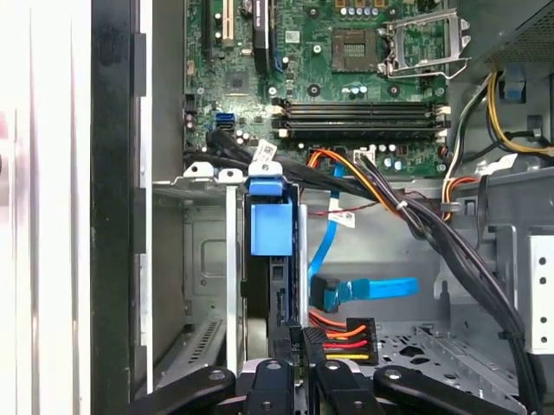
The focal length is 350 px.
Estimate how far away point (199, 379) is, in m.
0.103
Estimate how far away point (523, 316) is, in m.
0.181
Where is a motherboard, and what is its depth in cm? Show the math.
Pixel: (283, 73)
Edge pixels: (184, 89), (446, 89)
Size in pixels = 446 - 184 = 262 px
Real size ≈ 24.4 cm
Distance from the camera = focal length * real size / size in pixels = 350 * 24.4 / 262 = 32.6 cm
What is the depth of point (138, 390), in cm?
16.3
